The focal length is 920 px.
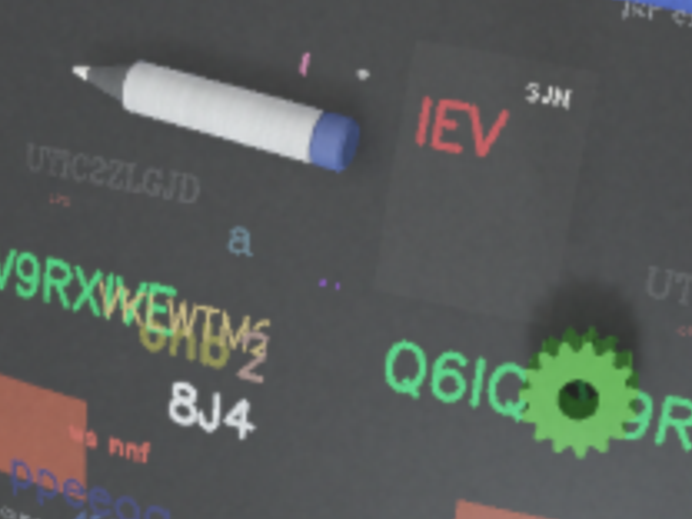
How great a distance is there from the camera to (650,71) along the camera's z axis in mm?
225

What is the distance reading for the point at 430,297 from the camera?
251mm

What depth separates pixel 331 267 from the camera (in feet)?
0.850

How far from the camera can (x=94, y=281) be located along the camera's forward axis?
28.5 centimetres
